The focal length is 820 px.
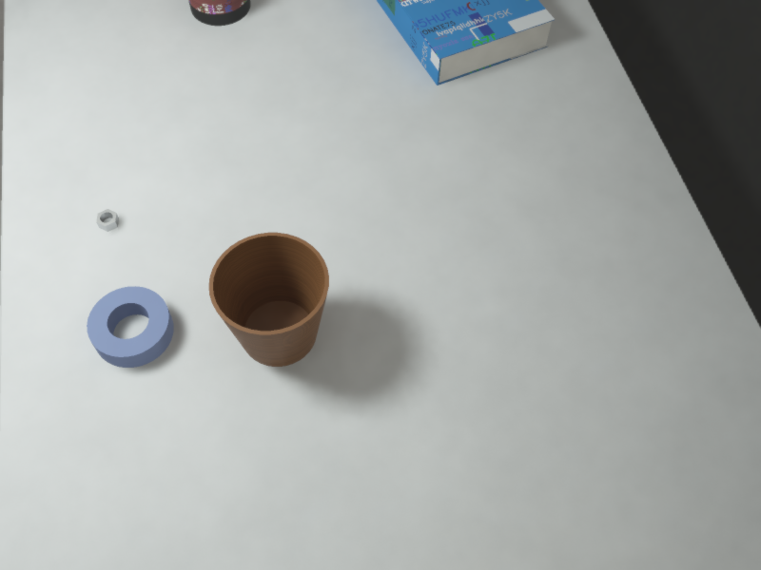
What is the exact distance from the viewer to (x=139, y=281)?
2.224ft

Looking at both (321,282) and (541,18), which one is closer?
(321,282)

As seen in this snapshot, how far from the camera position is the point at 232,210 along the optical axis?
71.7cm

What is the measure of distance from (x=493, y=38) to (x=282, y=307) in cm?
33.8

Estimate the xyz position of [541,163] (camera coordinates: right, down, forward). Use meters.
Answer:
(0.147, -0.111, 0.749)

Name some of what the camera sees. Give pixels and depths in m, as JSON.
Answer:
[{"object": "cup", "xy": [271, 295], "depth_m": 0.660}, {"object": "nut", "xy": [106, 216], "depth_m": 0.707}]

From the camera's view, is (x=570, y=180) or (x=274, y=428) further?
(x=570, y=180)

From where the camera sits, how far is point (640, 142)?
764 millimetres

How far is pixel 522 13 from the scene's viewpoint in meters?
0.80

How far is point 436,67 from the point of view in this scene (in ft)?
2.57

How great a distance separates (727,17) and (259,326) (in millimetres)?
577

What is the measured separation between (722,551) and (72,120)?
65.7cm

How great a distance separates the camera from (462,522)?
579 mm

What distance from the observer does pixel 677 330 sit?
0.66 metres

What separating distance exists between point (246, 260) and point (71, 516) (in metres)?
0.22

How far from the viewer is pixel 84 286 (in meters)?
0.68

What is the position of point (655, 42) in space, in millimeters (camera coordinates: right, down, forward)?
(332, -293, 989)

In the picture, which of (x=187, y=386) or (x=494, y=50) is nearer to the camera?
(x=187, y=386)
